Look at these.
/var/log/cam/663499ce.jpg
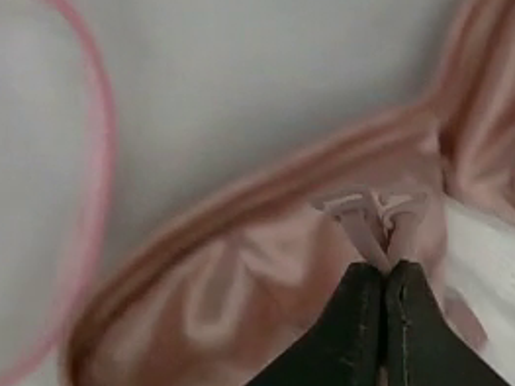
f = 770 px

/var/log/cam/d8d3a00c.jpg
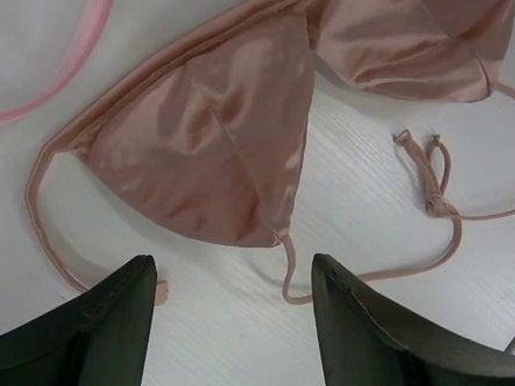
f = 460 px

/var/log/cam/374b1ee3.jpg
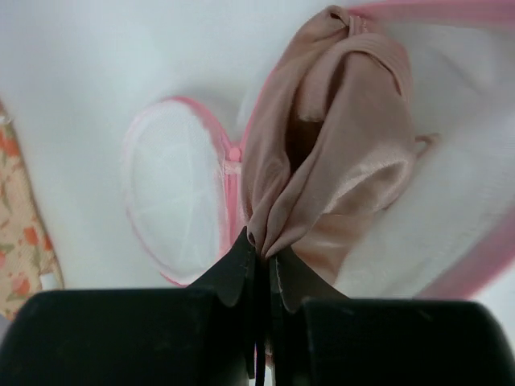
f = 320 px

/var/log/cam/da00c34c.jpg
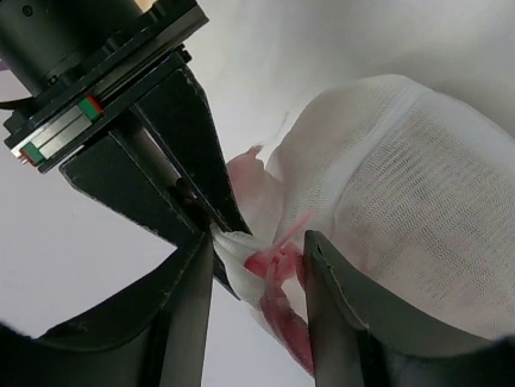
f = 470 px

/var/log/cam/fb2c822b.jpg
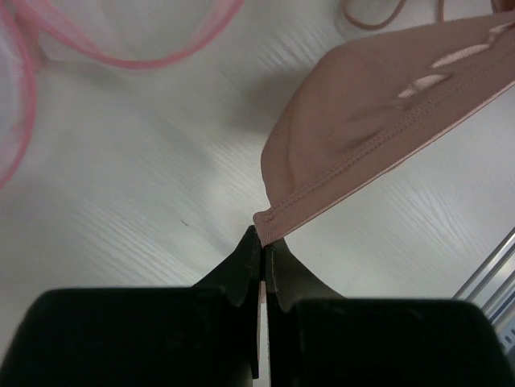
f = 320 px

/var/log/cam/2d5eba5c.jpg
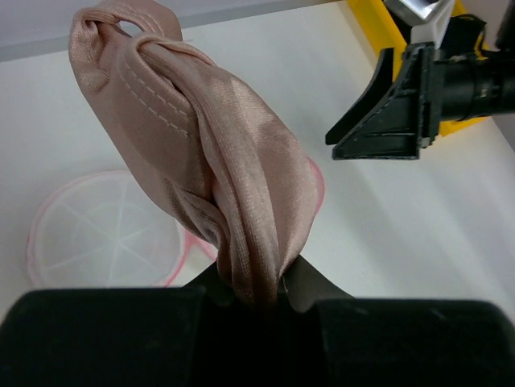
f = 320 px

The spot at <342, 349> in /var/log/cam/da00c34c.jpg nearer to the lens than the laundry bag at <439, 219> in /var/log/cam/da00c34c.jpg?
Yes
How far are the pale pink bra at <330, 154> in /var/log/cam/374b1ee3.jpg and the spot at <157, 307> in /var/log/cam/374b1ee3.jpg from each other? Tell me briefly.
Just about 97 mm.
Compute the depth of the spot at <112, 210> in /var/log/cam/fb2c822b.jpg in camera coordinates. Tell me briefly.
212 mm, roughly.
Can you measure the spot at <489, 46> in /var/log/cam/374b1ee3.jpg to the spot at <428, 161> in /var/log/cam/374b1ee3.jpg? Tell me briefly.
Just about 71 mm.
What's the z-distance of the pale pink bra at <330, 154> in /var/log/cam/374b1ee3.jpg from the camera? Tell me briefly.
118 mm.
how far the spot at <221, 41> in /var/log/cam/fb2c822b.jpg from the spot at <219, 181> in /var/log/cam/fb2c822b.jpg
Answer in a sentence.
That's roughly 94 mm.
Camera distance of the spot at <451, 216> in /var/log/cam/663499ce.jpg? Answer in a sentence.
I'd estimate 279 mm.
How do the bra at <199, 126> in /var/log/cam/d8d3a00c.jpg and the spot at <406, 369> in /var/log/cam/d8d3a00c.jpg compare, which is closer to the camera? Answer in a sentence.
The spot at <406, 369> in /var/log/cam/d8d3a00c.jpg sits closer.
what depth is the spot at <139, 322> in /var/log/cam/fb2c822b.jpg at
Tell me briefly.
Maybe 32 mm.
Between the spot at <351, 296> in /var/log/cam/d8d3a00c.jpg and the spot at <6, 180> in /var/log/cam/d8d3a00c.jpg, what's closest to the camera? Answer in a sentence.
The closer one is the spot at <351, 296> in /var/log/cam/d8d3a00c.jpg.
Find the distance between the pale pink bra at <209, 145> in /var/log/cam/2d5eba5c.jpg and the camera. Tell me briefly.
85 mm or so.
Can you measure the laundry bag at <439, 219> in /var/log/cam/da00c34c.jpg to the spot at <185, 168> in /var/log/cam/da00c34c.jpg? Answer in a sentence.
I get 92 mm.
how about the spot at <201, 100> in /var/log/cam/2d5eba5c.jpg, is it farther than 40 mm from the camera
Yes
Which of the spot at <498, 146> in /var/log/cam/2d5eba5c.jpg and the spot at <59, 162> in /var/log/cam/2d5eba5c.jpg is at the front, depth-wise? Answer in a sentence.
The spot at <59, 162> in /var/log/cam/2d5eba5c.jpg is nearer the lens.
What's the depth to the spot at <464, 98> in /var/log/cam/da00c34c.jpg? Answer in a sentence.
I'd estimate 211 mm.
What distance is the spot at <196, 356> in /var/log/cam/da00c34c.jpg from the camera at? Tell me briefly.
Around 110 mm.
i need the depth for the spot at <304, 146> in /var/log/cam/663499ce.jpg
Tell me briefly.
About 284 mm from the camera.
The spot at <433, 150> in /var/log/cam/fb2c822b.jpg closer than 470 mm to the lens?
Yes
